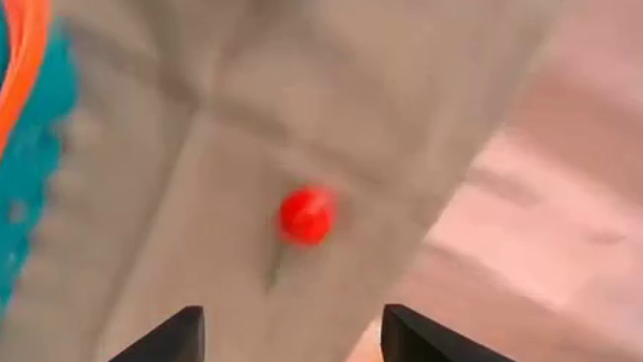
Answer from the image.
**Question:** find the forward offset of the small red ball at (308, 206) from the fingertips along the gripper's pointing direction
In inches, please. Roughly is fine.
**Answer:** 4 inches from the fingertips.

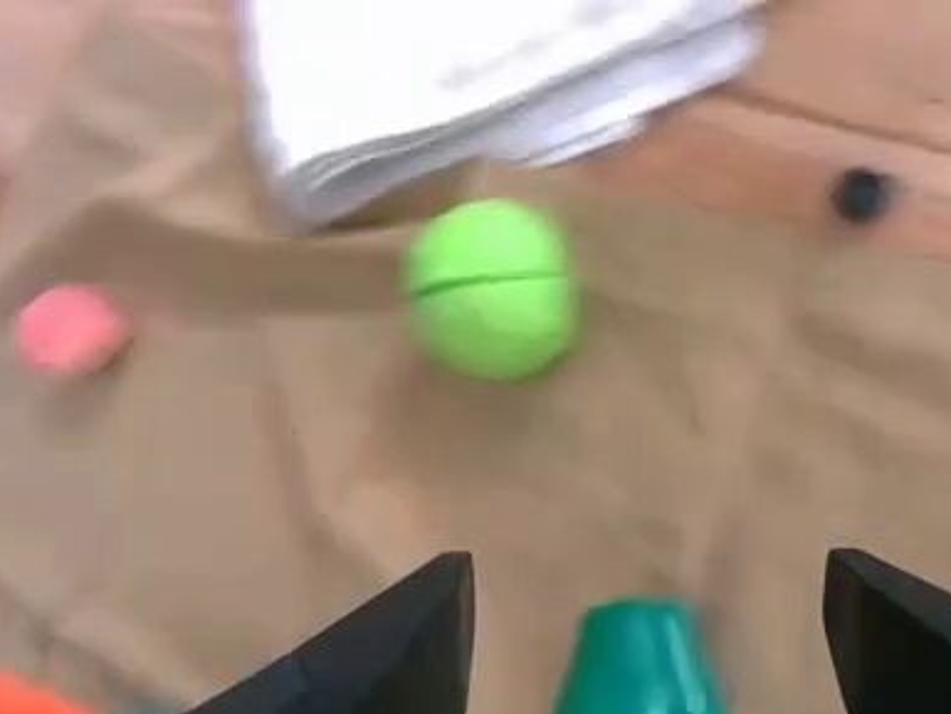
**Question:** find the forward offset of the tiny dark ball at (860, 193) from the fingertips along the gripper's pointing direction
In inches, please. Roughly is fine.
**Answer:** 5 inches from the fingertips.

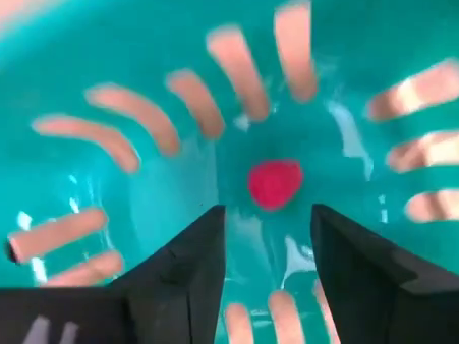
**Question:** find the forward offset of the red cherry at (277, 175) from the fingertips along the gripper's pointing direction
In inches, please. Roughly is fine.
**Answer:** 3 inches from the fingertips.

